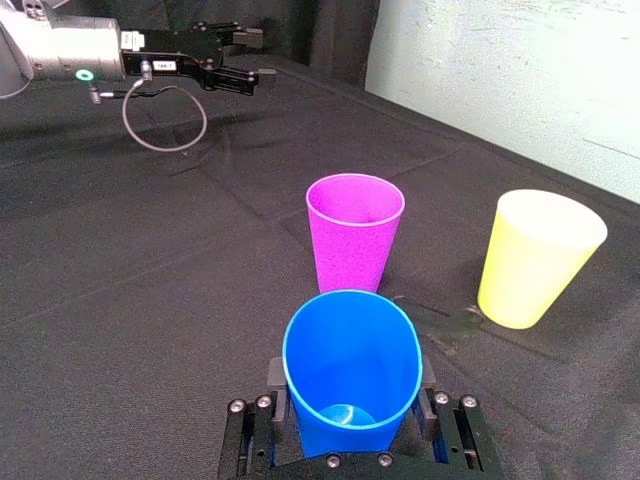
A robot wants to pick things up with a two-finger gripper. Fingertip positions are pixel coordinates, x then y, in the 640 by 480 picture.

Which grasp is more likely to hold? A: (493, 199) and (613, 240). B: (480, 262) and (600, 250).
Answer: B

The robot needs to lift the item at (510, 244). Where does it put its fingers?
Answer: [[472, 226], [606, 275]]

